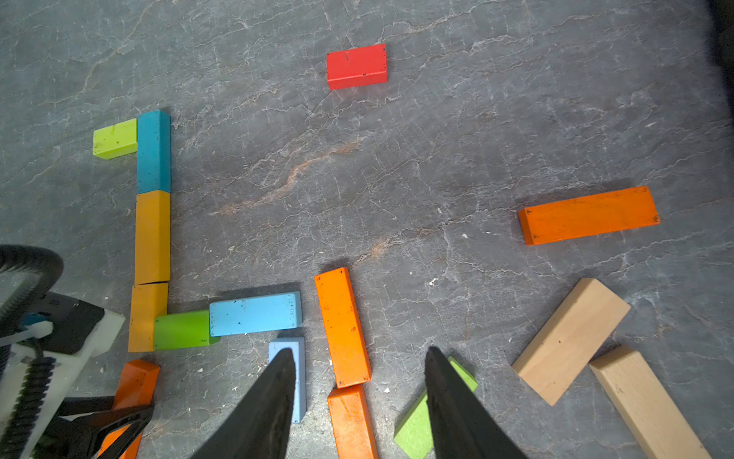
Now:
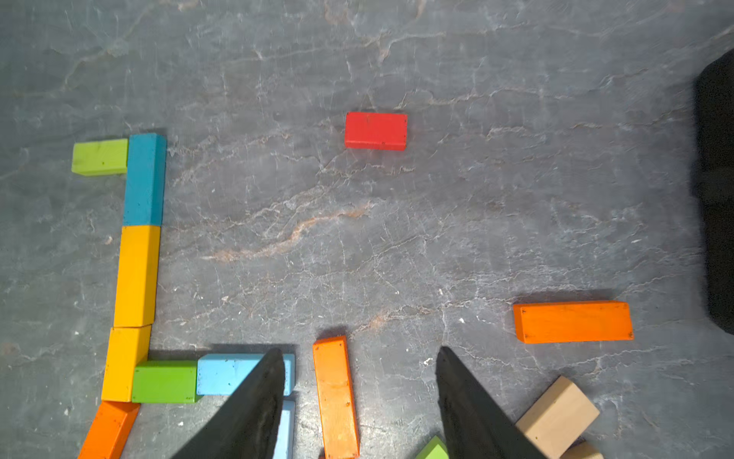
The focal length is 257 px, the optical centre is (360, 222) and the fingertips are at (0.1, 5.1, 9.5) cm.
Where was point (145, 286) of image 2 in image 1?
[159, 246]
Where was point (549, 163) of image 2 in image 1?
[540, 64]
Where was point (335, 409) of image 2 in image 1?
[341, 335]
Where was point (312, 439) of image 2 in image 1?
[324, 373]
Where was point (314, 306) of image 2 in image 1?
[314, 243]
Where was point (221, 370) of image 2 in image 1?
[231, 310]
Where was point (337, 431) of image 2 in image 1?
[345, 356]
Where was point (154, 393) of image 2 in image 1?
[173, 340]
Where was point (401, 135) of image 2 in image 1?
[381, 64]
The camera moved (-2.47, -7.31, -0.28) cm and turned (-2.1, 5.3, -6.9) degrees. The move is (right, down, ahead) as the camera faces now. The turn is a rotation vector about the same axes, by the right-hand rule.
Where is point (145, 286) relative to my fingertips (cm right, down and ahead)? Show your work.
In image 1: (159, 246)
Lens distortion: small
Corrected for the turn = (159, 246) rotated by (2.1, -5.3, 6.9) degrees = (117, 210)
Disparity in y = 210 − 286 = -76 px
Pixels from centre = 210 − 222 = -12 px
Depth = (focal length × move down − pixels from centre × move ahead) / disparity = (257 × (-7.31) − (-12) × (-0.28)) / (-76) = (-1878.67 − 3.36) / (-76) = -1882.03 / (-76) = 24.8 cm
Right of the camera ≈ -20.8 cm
Down from the camera ≈ 5.8 cm
From the fingertips = (right, down, depth) − fingertips = (-20.8, 5.8, 24.8) − (0.1, 5.1, 9.5) = (-20.9, 0.7, 15.3) cm
Would closing now pinch that exact spot? no
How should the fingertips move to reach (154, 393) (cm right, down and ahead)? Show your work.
In image 1: (173, 340)
Lens distortion: small
Corrected for the turn = (173, 340) rotated by (2.1, -5.3, 6.9) degrees = (124, 311)
Disparity in y = 311 − 393 = -82 px
Pixels from centre = 311 − 222 = 89 px
Depth = (focal length × move down − pixels from centre × move ahead) / disparity = (257 × (-7.31) − 89 × (-0.28)) / (-82) = (-1878.67 − (-24.92)) / (-82) = -1853.75 / (-82) = 22.6 cm
Right of the camera ≈ -18.2 cm
Down from the camera ≈ 14.1 cm
From the fingertips = (right, down, depth) − fingertips = (-18.2, 14.1, 22.6) − (0.1, 5.1, 9.5) = (-18.3, 9.0, 13.1) cm
Would closing now pinch that exact spot? no
